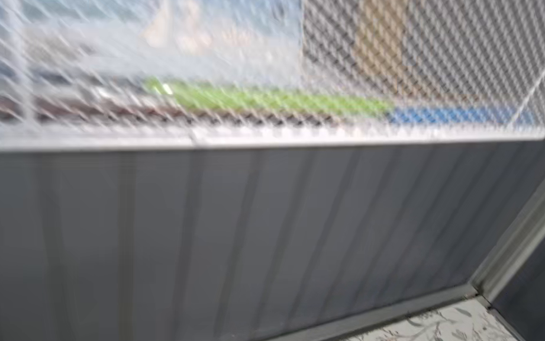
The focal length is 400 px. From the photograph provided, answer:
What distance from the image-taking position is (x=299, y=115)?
0.635 feet

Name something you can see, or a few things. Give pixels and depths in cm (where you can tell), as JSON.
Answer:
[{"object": "white mesh basket", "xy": [113, 131]}, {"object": "back wall", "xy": [113, 255], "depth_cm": 31.7}]

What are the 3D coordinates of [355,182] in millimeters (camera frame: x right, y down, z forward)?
(83, 14, 415)

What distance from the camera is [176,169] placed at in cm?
30.7

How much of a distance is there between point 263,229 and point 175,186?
0.352 ft

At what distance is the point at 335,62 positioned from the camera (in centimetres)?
21.8

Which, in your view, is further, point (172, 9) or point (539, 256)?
point (539, 256)

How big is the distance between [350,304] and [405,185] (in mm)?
193

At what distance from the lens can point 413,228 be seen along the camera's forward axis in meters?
0.520

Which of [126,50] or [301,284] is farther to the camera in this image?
[301,284]

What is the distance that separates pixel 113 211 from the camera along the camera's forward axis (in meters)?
0.298

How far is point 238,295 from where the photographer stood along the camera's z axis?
42.1 centimetres

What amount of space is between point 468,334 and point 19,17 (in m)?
0.677

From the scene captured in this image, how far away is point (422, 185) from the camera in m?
0.477

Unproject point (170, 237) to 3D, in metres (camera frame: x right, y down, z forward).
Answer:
(-0.089, 0.056, 0.337)

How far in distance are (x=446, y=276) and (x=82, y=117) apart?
26.06 inches

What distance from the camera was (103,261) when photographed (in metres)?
0.315

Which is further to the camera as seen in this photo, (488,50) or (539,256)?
(539,256)
